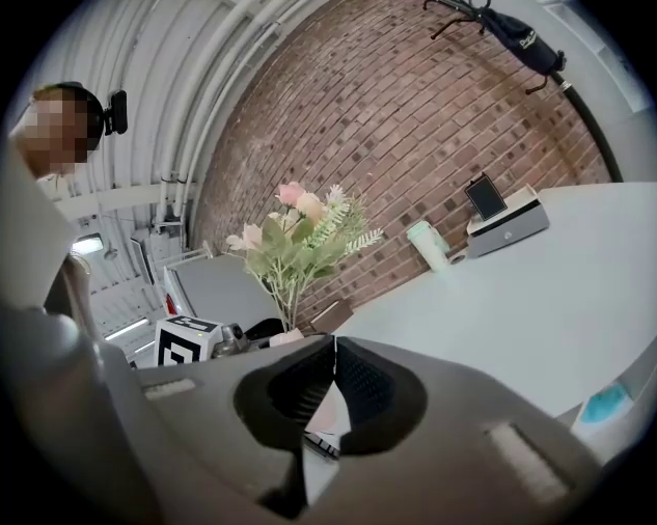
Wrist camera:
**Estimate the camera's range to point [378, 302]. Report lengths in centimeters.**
70.6 centimeters.

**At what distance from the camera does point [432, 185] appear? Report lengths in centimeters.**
52.2 centimeters.

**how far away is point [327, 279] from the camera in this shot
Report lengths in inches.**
35.1 inches.

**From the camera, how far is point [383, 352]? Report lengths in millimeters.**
79 millimeters.

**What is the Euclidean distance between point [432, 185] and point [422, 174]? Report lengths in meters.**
0.057 meters.

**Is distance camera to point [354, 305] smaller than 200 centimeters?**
Yes.

